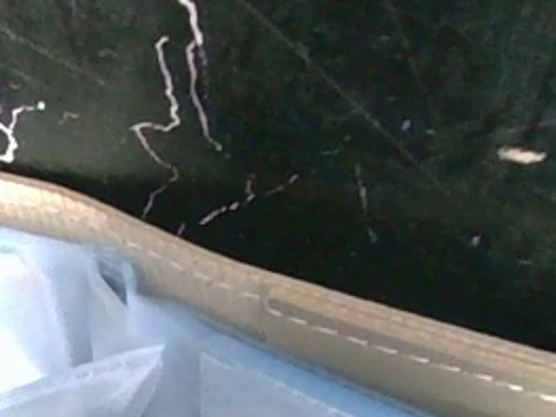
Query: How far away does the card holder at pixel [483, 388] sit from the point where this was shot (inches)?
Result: approximately 4.0 inches
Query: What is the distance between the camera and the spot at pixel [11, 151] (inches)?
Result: approximately 4.2 inches
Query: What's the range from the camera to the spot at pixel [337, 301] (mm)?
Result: approximately 100 millimeters
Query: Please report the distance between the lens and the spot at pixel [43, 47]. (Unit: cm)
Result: approximately 9.3 centimeters
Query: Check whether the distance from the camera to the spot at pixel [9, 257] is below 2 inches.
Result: no
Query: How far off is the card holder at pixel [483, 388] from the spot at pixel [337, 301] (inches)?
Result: approximately 0.7 inches
